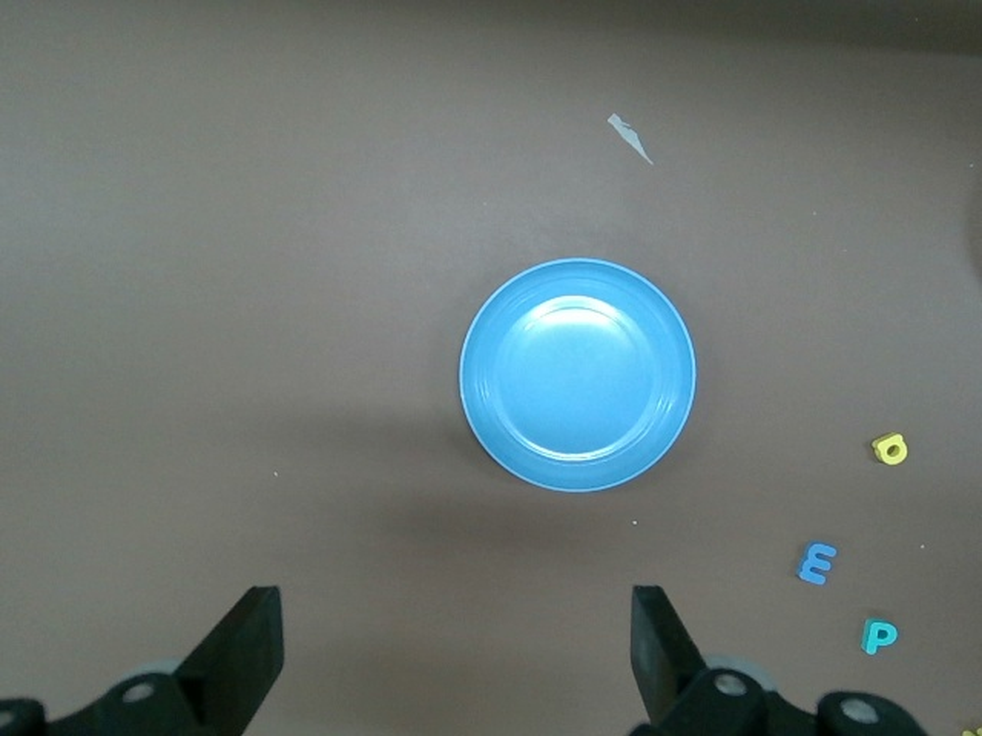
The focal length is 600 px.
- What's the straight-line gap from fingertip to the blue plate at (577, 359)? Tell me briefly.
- Estimated at 36.9 cm.
